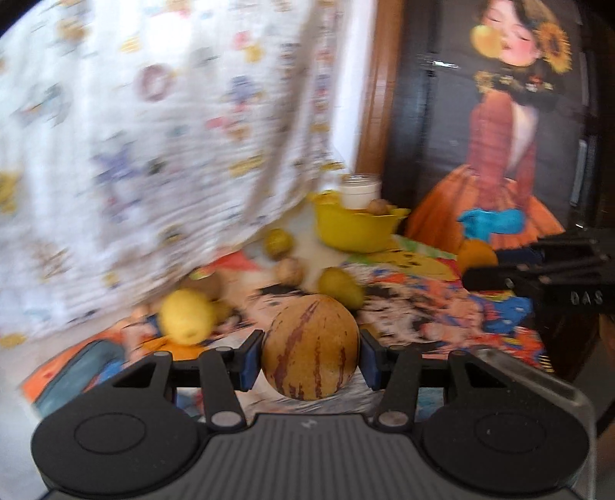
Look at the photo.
Query: What's the as-the-crow-flies distance from the surface at (79, 326) to the surface at (434, 341)? Answer in millimetres. Write numbers in words.
Result: four hundred thirteen millimetres
Query: Nearer to camera: the surface at (215, 309), or the yellow lemon located at (186, 315)?
Result: the yellow lemon located at (186, 315)
Query: Give the pixel coordinates of a yellow bowl.
Result: (358, 229)
Query: Locate the white jar with one point.
Result: (359, 190)
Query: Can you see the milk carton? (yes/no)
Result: no
